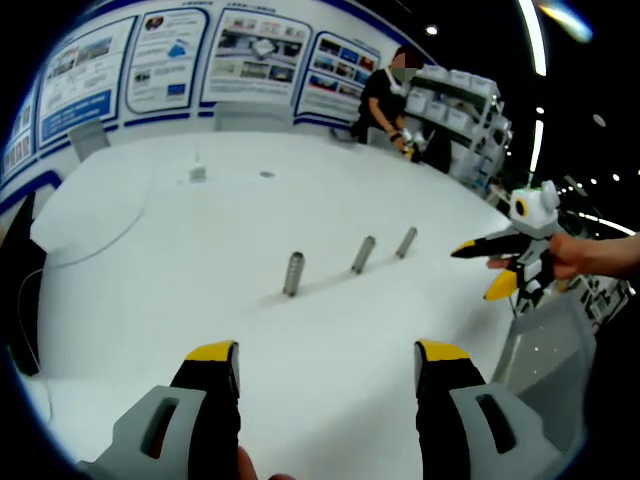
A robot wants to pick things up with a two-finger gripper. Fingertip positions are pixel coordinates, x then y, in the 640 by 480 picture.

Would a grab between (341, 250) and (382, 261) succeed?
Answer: Yes

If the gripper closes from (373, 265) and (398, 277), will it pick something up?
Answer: No

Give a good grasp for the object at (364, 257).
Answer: [[351, 246], [375, 267]]

